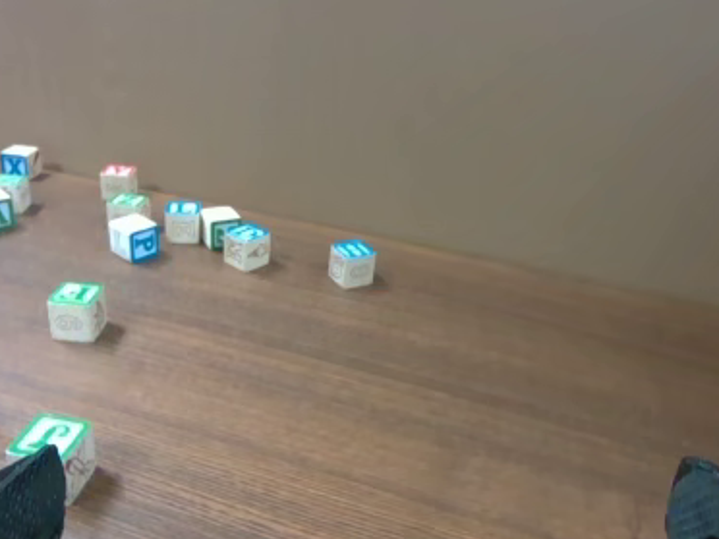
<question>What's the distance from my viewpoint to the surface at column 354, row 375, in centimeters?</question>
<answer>43.8 centimeters</answer>
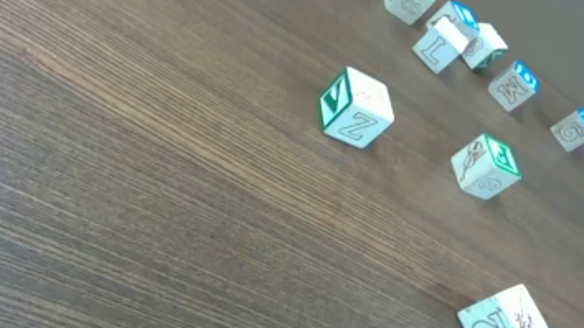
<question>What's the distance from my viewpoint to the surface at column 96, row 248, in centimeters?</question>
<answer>19.4 centimeters</answer>
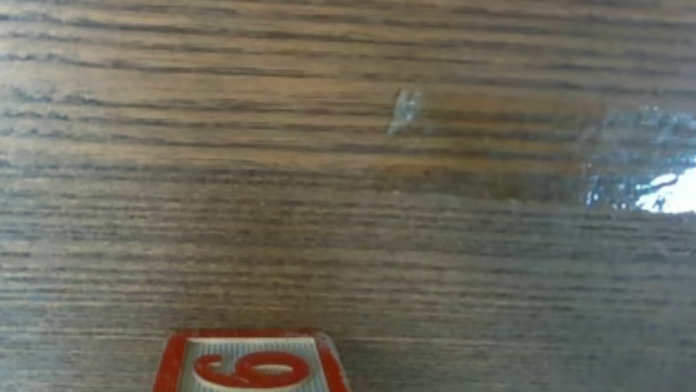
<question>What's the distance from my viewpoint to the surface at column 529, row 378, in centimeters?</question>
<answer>11.8 centimeters</answer>
